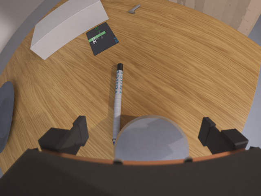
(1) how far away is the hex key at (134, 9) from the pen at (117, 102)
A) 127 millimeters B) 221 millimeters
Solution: B) 221 millimeters
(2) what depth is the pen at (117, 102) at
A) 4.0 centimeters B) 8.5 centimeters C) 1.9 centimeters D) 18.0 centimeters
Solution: D) 18.0 centimeters
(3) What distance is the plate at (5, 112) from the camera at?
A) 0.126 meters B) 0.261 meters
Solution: B) 0.261 meters
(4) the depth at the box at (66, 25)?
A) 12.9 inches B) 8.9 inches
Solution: B) 8.9 inches
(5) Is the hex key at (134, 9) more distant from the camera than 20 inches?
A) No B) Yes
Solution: A) No
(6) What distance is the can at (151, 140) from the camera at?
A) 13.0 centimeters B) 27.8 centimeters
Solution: A) 13.0 centimeters
